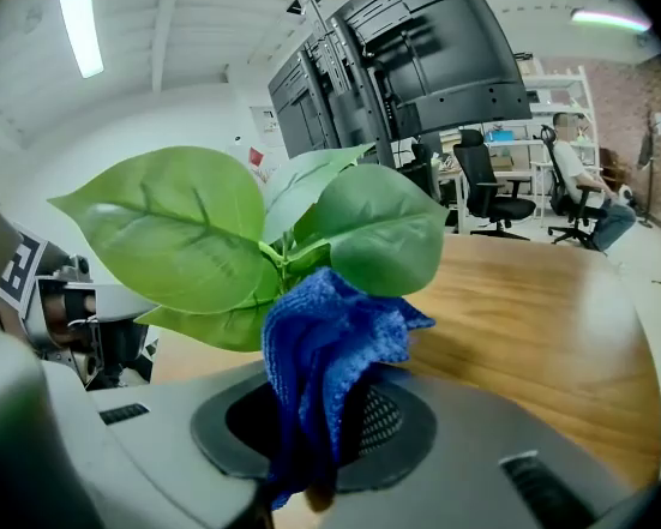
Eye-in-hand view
Say the depth of the blue cloth located at column 328, row 344. (Unit: millimetres) Digits only.
Answer: 78
Which is the more faraway one, the point at column 271, row 337 or the point at column 474, row 240?
Answer: point at column 474, row 240
Is the point at column 233, row 132 set back farther from the camera than the point at column 245, row 150? Write 1 for yes and 0 for no.
Answer: 1
For the point at column 302, row 113 and the point at column 396, row 109, which is farther from the camera?
Answer: point at column 302, row 113
What's the distance to the point at column 406, row 125 from the camera position, in millimetres? Digits only.
Answer: 499
What is the distance between the point at column 271, row 337 and the blue cloth located at column 328, row 344, measured point to point, in millimetres? Digits only.
Answer: 26
